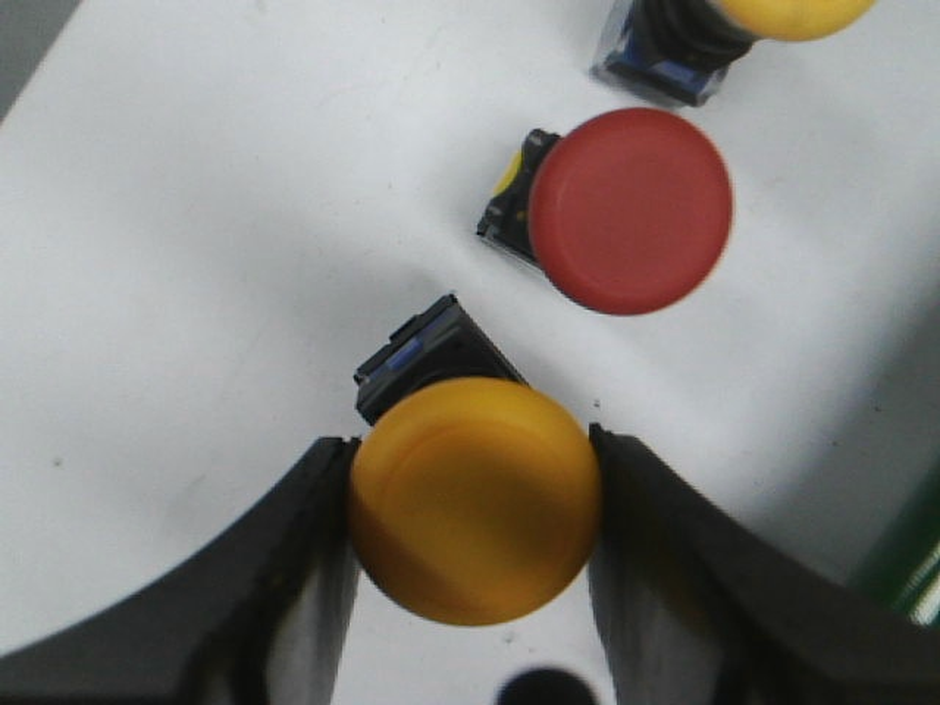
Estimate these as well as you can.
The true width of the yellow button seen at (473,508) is 0.039 m.
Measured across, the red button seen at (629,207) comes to 0.038 m.
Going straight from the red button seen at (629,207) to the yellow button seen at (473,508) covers 0.060 m.
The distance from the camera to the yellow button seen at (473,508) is 0.109 m.
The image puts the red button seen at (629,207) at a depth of 0.130 m.
